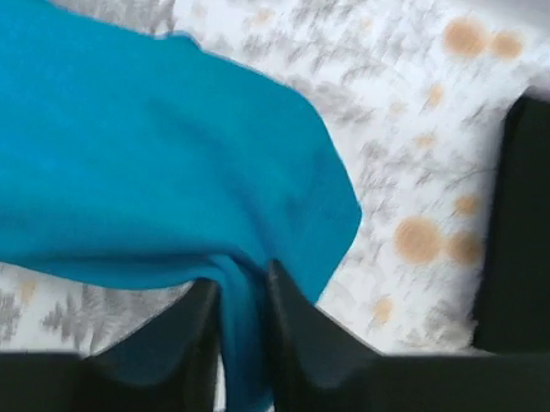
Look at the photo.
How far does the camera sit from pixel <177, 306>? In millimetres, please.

103mm from the camera.

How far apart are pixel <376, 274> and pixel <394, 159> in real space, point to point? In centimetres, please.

10.4cm

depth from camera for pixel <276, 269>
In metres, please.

Looks like 0.133m.

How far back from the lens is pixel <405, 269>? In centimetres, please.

42.5cm from the camera.

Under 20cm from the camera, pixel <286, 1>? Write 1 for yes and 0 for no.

0

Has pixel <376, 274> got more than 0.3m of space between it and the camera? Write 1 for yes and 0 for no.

1

